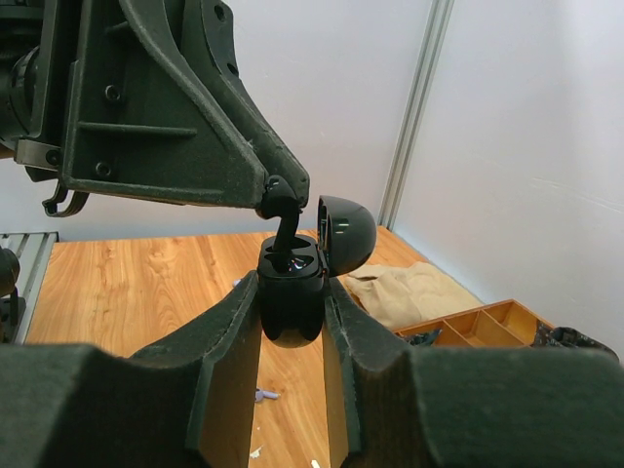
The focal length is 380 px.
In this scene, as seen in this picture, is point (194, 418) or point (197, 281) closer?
point (194, 418)

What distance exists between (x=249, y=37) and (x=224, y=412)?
0.72 meters

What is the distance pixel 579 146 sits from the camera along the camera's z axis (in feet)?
1.85

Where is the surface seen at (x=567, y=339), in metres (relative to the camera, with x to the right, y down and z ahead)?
(0.364, 0.153, 0.528)

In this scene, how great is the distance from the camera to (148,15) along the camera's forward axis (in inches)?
5.37

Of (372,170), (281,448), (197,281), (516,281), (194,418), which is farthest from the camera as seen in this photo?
(372,170)

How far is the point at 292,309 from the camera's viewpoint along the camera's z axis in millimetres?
113

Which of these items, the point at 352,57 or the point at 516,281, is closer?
the point at 516,281

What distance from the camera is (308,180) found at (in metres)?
0.13

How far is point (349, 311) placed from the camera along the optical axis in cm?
10.2

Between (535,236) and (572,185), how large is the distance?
0.326 ft

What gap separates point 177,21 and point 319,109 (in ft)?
2.15

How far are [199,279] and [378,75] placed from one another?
1.837 ft

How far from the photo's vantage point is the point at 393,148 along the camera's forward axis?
910 mm

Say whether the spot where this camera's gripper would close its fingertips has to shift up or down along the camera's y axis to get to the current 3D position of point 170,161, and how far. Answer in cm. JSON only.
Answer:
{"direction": "up", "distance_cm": 4.5}

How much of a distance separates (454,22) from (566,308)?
584mm

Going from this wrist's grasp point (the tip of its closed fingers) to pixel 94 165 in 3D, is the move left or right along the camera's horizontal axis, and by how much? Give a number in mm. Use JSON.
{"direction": "left", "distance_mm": 76}

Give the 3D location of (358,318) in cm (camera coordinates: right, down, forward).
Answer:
(1.3, 2.2, 9.7)

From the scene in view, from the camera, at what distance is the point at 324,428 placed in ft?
1.35

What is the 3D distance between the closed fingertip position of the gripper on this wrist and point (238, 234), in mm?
666

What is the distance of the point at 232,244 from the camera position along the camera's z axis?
75.6 cm

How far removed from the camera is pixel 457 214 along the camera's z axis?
0.78 metres

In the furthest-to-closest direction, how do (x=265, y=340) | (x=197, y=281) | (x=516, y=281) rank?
(x=516, y=281) → (x=197, y=281) → (x=265, y=340)

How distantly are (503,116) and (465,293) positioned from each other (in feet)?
1.07

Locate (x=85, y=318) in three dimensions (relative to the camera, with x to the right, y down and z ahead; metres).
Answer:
(-0.302, 0.117, 0.508)

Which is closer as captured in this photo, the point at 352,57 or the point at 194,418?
the point at 194,418

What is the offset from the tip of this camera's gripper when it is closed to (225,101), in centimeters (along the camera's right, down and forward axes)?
(-2.6, -7.1, 0.0)
